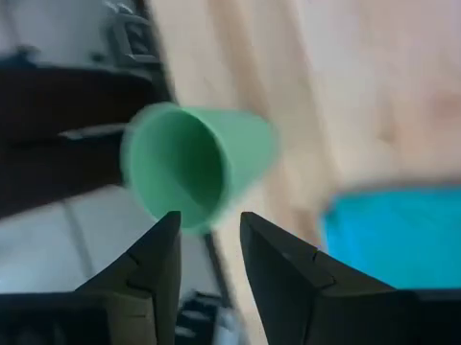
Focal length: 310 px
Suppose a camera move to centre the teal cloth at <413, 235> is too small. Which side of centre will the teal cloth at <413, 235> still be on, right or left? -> right
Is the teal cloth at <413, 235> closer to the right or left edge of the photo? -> right
